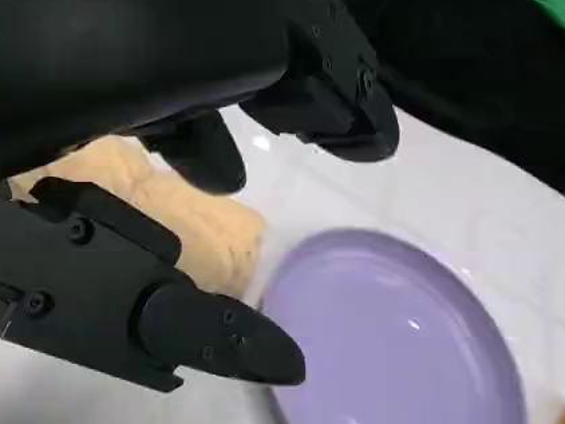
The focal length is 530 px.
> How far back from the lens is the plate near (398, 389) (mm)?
roughly 348 millimetres
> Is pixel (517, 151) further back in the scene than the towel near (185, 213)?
yes
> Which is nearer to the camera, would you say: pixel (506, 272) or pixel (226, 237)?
pixel (226, 237)
